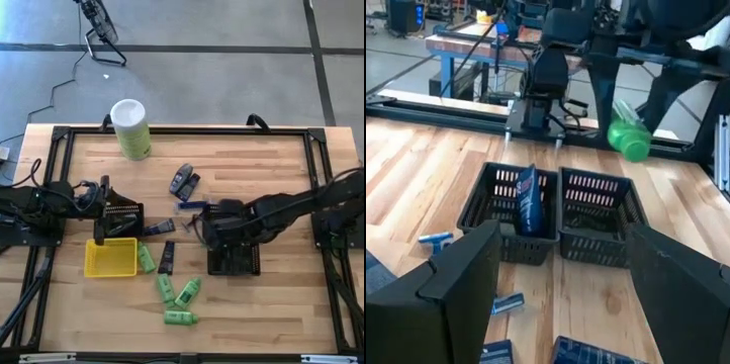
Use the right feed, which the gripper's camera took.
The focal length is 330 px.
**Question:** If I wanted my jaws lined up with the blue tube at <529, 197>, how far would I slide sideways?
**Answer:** 2.0 centimeters to the left

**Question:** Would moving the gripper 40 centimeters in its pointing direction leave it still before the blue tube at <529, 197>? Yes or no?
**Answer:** No

